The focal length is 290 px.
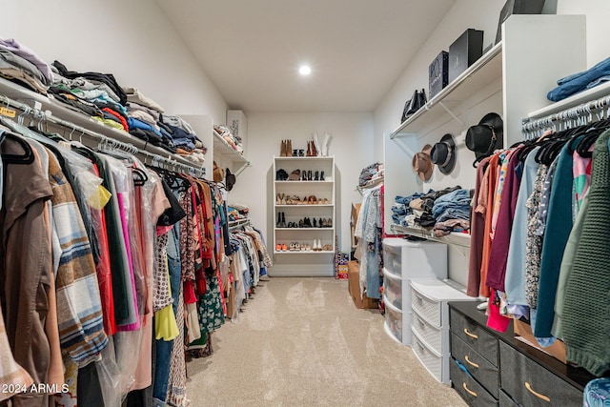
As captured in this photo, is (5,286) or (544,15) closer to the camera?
(5,286)

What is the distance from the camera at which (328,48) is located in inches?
118

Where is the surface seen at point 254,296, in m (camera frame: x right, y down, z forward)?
(-0.68, 1.24, 3.86)

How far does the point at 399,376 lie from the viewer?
80.6 inches

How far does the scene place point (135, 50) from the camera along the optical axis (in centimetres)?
210

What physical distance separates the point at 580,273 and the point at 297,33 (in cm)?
277

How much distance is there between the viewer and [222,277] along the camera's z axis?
2.46 m

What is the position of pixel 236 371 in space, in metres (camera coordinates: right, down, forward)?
(-0.50, 1.22, 2.12)

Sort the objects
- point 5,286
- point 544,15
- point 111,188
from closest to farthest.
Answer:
1. point 5,286
2. point 111,188
3. point 544,15

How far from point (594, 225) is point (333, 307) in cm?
297

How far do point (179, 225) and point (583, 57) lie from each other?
212 centimetres

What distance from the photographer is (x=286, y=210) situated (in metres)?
4.98

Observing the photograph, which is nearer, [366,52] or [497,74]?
[497,74]

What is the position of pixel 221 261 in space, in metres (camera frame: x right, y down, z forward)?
(-0.64, 0.44, 2.22)

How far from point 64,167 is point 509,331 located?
79.9 inches

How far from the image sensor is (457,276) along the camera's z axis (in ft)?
8.11

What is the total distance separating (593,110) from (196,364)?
2.71 meters

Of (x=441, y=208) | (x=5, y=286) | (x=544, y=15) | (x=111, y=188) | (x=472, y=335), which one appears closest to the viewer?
(x=5, y=286)

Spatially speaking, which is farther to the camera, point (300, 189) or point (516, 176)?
point (300, 189)

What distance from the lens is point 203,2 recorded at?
91.4 inches

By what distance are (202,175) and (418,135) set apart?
2.24 metres

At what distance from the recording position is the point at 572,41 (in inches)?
51.6

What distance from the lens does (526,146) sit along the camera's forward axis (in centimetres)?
109
